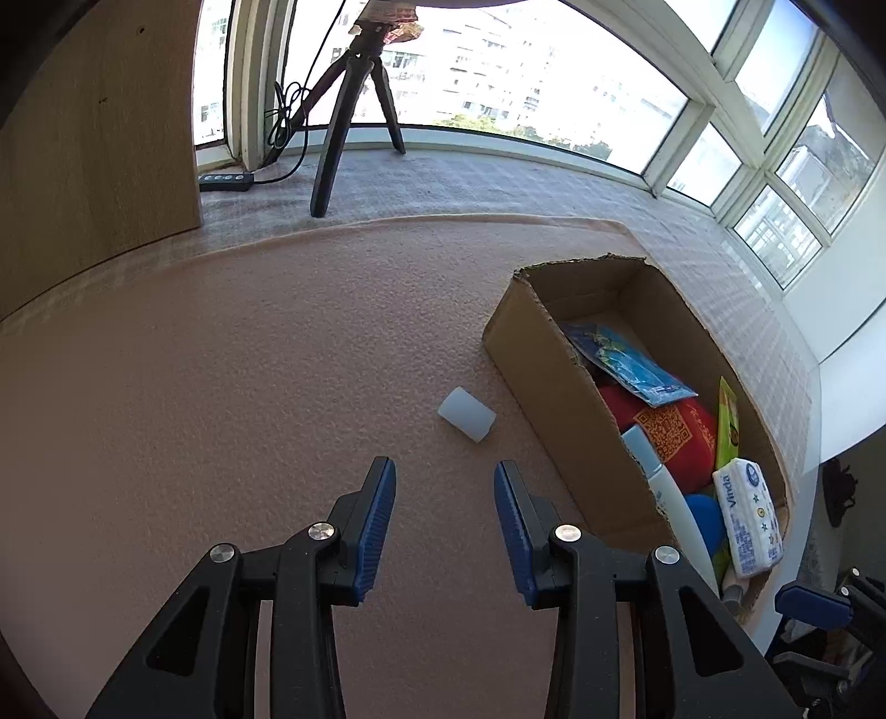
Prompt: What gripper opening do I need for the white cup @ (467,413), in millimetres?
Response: 21 millimetres

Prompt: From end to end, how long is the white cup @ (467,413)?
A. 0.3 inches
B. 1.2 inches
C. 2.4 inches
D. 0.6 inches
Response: B.

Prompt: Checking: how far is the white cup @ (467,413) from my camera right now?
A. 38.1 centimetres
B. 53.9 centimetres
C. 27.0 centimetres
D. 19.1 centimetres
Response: D.

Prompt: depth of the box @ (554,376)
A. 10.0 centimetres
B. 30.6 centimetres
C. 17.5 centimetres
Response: C.

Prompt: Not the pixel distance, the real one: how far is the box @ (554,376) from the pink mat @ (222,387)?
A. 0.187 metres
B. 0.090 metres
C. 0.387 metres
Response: A.

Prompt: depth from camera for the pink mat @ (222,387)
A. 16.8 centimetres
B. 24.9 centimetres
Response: A.

